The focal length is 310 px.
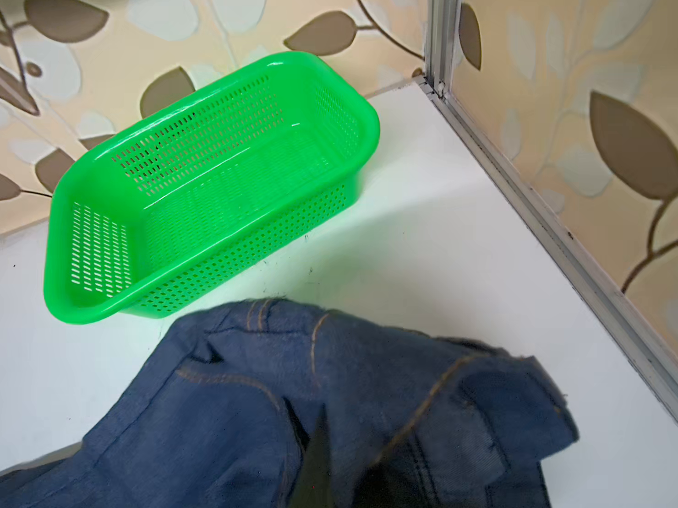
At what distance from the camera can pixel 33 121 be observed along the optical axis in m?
0.43

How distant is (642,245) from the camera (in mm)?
290

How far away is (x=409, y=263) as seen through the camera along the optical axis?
341mm

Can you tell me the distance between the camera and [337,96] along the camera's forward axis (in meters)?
0.37

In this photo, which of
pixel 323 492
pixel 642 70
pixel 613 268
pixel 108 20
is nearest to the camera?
pixel 323 492

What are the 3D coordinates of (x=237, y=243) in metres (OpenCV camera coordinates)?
(-0.103, -0.011, 0.314)

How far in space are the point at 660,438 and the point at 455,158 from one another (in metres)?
0.31

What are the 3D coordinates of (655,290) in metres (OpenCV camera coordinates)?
(0.300, 0.032, 0.291)

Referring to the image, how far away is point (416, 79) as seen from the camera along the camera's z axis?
0.52 m

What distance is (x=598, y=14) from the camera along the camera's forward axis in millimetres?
259

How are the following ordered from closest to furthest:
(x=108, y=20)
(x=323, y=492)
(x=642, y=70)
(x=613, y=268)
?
(x=323, y=492), (x=642, y=70), (x=613, y=268), (x=108, y=20)

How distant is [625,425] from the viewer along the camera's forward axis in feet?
0.78

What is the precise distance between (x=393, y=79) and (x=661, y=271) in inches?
17.15

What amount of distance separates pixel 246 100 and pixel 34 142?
322 mm

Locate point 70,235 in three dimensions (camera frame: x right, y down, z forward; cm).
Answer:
(-30.0, -2.0, 34.4)

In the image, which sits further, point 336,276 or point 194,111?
point 194,111

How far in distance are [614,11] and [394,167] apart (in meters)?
0.24

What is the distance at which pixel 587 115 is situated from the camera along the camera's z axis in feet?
0.99

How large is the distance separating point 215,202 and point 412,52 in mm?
389

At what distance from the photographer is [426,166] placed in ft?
1.32

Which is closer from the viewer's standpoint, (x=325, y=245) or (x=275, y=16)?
(x=325, y=245)

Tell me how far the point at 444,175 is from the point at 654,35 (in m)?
0.20

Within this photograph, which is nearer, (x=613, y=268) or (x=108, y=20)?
(x=613, y=268)
